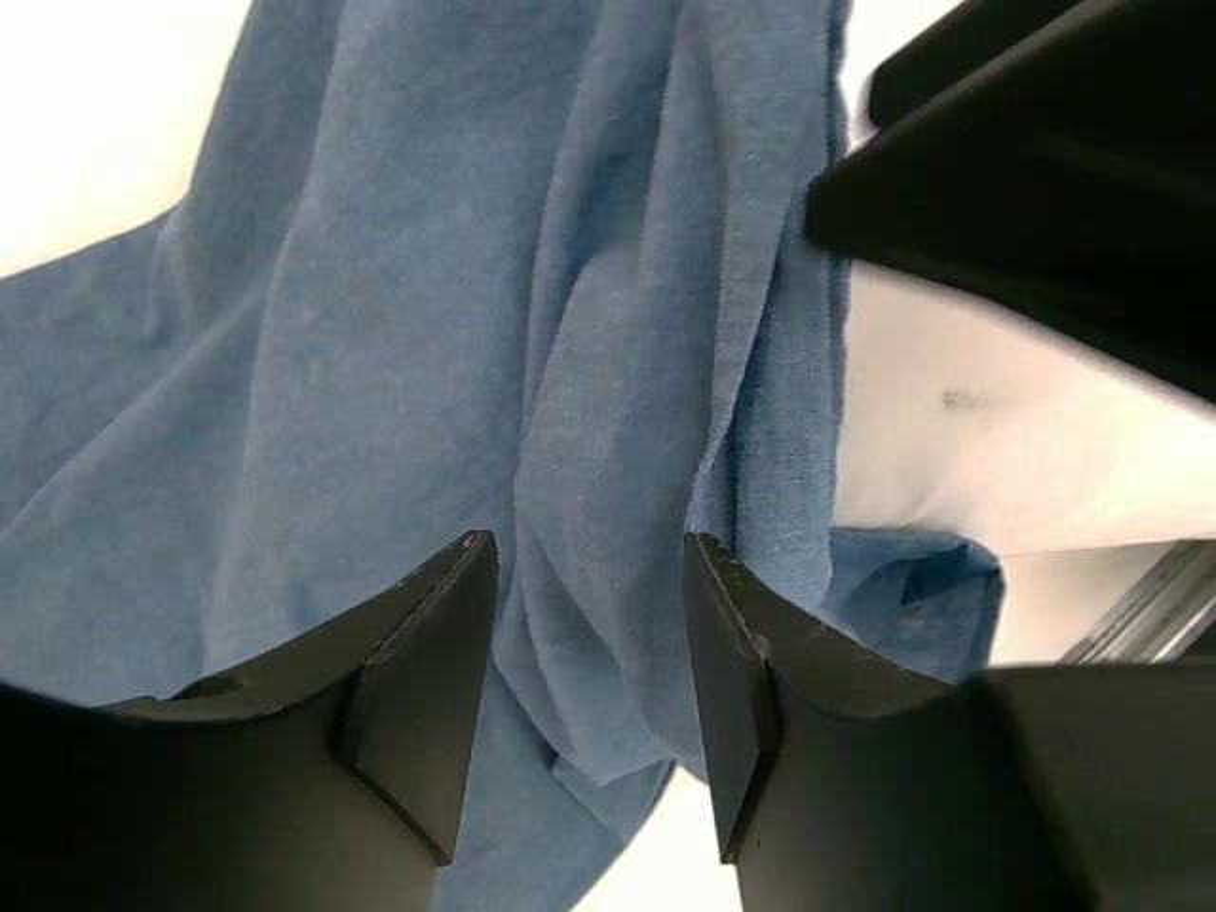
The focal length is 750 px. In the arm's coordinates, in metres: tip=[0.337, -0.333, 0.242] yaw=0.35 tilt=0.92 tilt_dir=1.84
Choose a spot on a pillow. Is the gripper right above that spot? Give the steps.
Pillow: at (988, 437)
Where the gripper would land: (574, 535)
Offset right in the picture ≈ 0.126 m
Offset up in the picture ≈ 0.027 m
Picture right, in the arm's axes = (cos(yaw), sin(yaw)) = (cos(0.35), sin(0.35)) = (0.939, 0.343)
Picture up, in the arm's axes = (-sin(yaw), cos(yaw)) = (-0.343, 0.939)
Move = offset right · picture right + offset up · picture up = 0.126 · (0.939, 0.343) + 0.027 · (-0.343, 0.939) = (0.109, 0.069) m
Target = tip + move = (0.337, -0.333) + (0.109, 0.069) = (0.446, -0.264) m
Distance to move = √(0.109² + 0.069²) = 0.129 m
Lined up (within 0.02 m)? 0.129 ≥ 0.02, so no
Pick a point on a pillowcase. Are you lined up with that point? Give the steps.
Pillowcase: at (475, 342)
Where the gripper would land: (574, 535)
Offset right in the picture ≈ -0.027 m
Offset up in the picture ≈ 0.052 m
Picture right, in the arm's axes = (cos(yaw), sin(yaw)) = (cos(0.35), sin(0.35)) = (0.939, 0.343)
Picture up, in the arm's axes = (-sin(yaw), cos(yaw)) = (-0.343, 0.939)
Move = offset right · picture right + offset up · picture up = -0.027 · (0.939, 0.343) + 0.052 · (-0.343, 0.939) = (-0.043, 0.040) m
Target = tip + move = (0.337, -0.333) + (-0.043, 0.040) = (0.294, -0.293) m
Distance to move = √((-0.043)² + 0.040²) = 0.059 m
Lined up (within 0.02 m)? 0.059 ≥ 0.02, so no
